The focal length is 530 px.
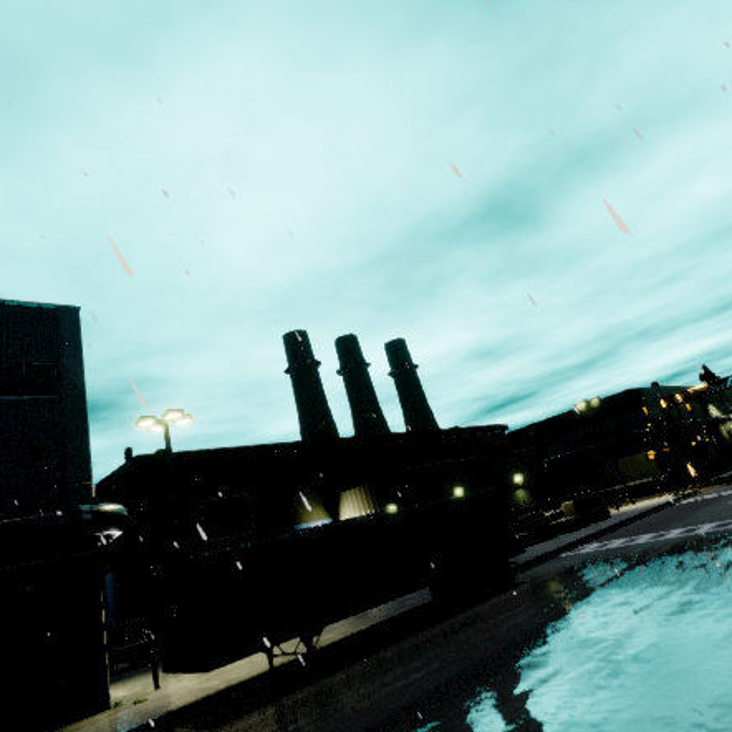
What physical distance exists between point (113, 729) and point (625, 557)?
2036 centimetres

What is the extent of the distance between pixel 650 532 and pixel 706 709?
24.8 metres

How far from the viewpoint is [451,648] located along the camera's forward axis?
15.8 metres

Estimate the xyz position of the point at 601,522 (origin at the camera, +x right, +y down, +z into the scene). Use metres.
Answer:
(16.64, 11.02, 41.57)

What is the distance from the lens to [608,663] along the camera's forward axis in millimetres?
11515

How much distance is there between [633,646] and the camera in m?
12.2

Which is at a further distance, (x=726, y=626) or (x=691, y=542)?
(x=691, y=542)

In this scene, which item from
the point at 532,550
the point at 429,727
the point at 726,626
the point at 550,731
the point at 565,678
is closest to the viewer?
the point at 550,731

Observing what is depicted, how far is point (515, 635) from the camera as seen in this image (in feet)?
51.1

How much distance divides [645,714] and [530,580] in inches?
647

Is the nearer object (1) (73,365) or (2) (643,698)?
(2) (643,698)

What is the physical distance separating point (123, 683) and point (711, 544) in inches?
975

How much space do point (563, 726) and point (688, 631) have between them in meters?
4.86

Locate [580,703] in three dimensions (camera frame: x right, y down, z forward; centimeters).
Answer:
(349, 558, 984)

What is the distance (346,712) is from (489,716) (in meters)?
3.60

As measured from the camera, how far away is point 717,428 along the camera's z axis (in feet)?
254

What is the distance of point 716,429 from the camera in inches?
3025

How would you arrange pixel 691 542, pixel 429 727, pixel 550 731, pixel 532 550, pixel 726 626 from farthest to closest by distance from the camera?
pixel 532 550 > pixel 691 542 > pixel 726 626 > pixel 429 727 > pixel 550 731

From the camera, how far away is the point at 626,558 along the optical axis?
943 inches

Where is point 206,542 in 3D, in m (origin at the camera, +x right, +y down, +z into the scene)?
(-10.12, 10.73, 32.78)

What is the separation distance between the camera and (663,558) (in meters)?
21.8

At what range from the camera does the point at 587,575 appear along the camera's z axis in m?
22.3

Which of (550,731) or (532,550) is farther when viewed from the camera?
(532,550)
